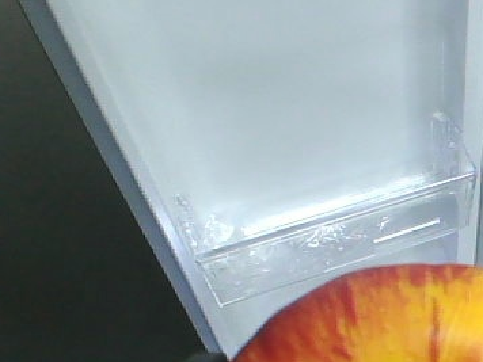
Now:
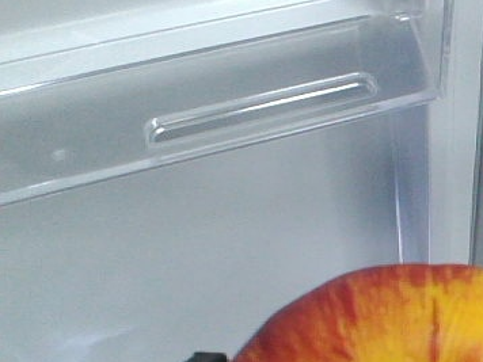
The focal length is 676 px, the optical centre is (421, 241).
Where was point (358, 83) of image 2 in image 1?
out of view
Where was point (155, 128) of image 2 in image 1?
out of view
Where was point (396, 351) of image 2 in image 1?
moved
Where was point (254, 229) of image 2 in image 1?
out of view
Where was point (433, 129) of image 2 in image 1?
out of view
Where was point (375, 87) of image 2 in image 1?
out of view
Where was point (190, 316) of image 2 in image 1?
[292, 77]
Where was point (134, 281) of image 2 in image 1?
[260, 34]
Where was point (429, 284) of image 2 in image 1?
moved
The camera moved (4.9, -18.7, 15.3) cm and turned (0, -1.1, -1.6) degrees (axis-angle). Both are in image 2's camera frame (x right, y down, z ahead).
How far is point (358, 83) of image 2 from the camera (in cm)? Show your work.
In image 1: out of view, so can't triangulate
Estimated depth ≈ 24.7 cm
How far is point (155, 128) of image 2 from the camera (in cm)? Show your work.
In image 1: out of view, so can't triangulate
Estimated depth ≈ 23.2 cm
